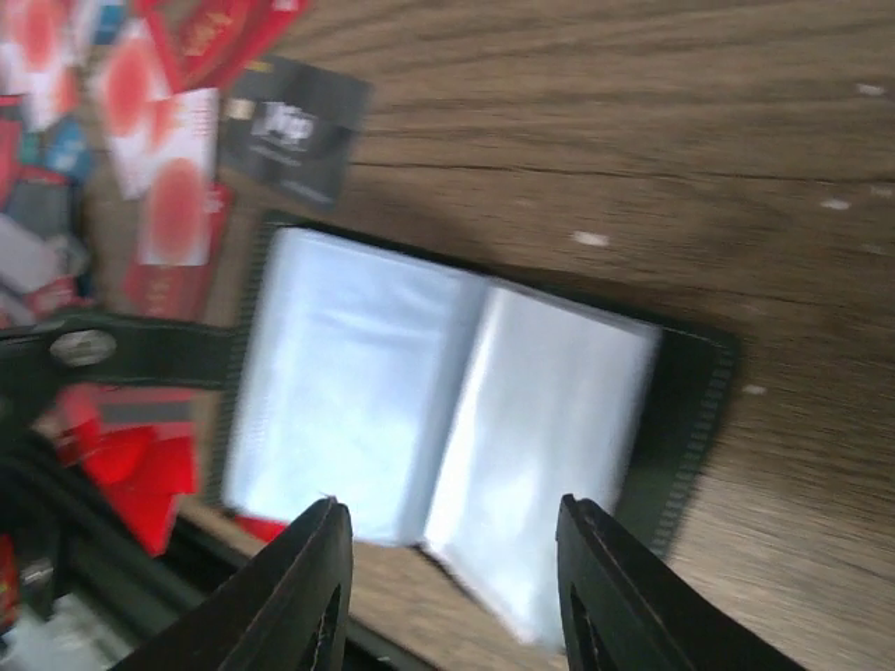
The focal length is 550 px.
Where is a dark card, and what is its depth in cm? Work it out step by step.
Position in the image: (294, 115)
Edges: (271, 186), (310, 66)
Size in the image = √((310 − 271)² + (186 − 66)²) = 126 px
Actual size ≈ 5.2 cm
Distance = focal length × actual size / size in the image = 550 × 5.2 / 126 = 22.7 cm
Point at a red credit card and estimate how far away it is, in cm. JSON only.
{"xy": [206, 49], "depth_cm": 26.3}
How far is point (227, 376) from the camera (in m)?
0.17
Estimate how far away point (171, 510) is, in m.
0.28
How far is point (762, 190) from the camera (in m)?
0.14
